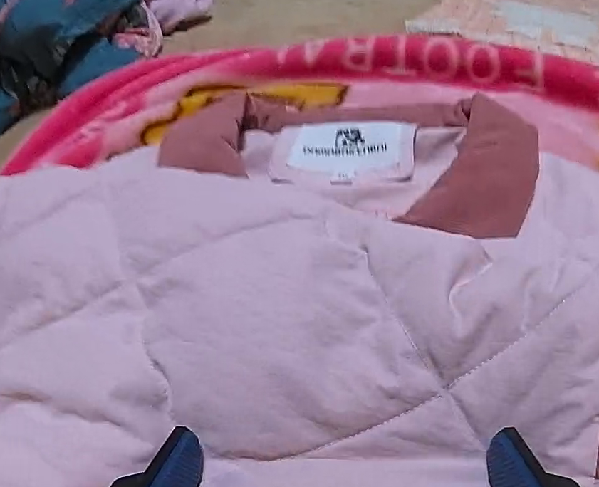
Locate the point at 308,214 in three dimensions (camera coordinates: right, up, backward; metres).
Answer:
(0.003, 0.010, -0.147)

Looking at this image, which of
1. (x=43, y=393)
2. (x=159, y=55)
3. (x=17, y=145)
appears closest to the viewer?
(x=43, y=393)

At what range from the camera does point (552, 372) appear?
0.303ft

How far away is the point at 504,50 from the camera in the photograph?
364mm

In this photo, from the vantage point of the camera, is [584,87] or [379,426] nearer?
[379,426]

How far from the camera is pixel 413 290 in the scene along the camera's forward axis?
115 millimetres

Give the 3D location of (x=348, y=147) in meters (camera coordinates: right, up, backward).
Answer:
(0.030, 0.061, -0.269)

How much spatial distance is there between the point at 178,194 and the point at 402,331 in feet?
0.349

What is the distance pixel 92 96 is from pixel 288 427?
1.652 ft

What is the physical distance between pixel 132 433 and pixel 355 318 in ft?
0.220

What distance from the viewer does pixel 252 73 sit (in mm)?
429

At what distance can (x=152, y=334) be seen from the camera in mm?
122

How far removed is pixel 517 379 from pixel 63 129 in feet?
1.684

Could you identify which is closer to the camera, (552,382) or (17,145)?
(552,382)

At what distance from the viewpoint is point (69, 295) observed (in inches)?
5.50

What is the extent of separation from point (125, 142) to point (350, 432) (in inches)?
14.91

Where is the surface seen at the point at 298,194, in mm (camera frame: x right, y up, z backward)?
(-1, 18, -161)

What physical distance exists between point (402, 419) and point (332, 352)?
2.5 cm

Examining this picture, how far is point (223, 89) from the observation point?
428 millimetres

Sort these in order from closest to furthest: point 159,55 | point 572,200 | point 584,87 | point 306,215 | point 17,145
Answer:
point 306,215 → point 572,200 → point 584,87 → point 17,145 → point 159,55

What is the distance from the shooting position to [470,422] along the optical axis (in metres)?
0.092

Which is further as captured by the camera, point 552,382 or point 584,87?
point 584,87

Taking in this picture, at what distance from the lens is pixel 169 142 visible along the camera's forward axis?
0.917 ft
